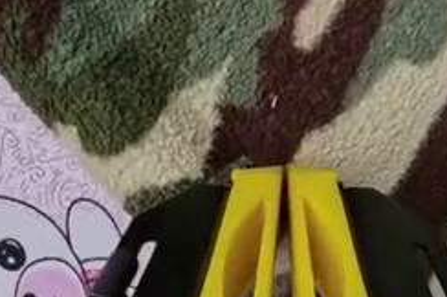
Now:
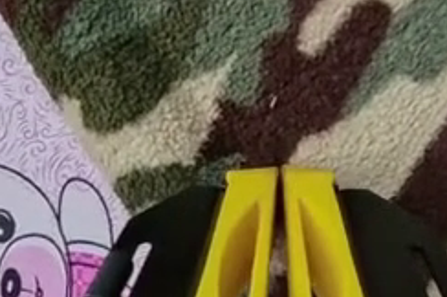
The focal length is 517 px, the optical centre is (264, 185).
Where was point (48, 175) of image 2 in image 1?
[51, 199]
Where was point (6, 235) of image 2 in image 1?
[18, 262]
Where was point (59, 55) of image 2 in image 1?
[47, 83]
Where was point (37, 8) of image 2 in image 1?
[14, 36]
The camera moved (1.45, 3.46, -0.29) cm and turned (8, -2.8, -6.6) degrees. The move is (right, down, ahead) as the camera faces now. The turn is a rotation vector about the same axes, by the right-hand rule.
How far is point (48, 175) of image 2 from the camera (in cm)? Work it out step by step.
Same point in image 1: (51, 199)
Lens distortion: too large to triangulate
Depth: about 24.7 cm
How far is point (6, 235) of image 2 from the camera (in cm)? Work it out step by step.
Same point in image 1: (18, 262)
Lens distortion: too large to triangulate
Depth: about 25.2 cm
